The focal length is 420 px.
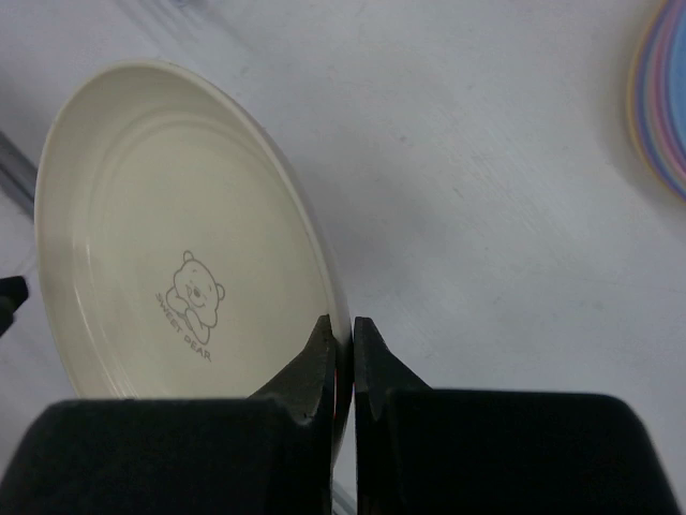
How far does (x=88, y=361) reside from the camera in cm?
23.3

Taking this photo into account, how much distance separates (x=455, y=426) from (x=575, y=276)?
0.360m

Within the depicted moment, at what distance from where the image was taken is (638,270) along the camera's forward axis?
0.337 meters

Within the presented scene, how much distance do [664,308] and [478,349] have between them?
15.1 cm

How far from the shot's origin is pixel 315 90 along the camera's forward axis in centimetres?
34.6

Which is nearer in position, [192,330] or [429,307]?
[192,330]

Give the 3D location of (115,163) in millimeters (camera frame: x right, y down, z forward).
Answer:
(-111, -46, 199)

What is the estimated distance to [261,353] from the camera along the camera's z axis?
0.178 m

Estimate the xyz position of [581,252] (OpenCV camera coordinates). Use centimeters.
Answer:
(19.0, -0.6, 34.1)

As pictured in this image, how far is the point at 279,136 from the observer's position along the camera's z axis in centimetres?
35.9

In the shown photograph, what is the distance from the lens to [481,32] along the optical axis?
1.048 feet

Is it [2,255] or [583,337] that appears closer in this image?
[583,337]

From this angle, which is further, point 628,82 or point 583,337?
point 583,337

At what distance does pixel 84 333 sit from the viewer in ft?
0.766

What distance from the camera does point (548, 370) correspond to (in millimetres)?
365

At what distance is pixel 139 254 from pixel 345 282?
0.198 meters

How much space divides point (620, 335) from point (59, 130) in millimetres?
412
